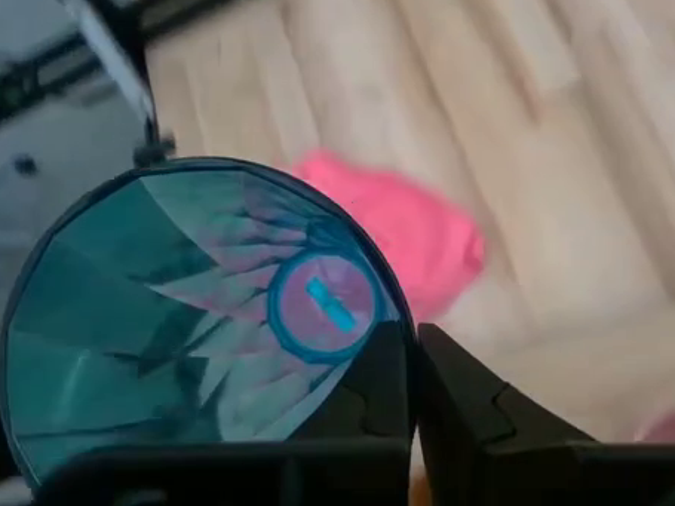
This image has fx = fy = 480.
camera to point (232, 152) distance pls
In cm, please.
58.1
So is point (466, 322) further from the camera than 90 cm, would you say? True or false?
False
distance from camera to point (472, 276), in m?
0.444
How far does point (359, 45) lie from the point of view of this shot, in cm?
55.9
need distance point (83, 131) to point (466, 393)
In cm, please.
206.2
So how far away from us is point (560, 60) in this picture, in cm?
47.4
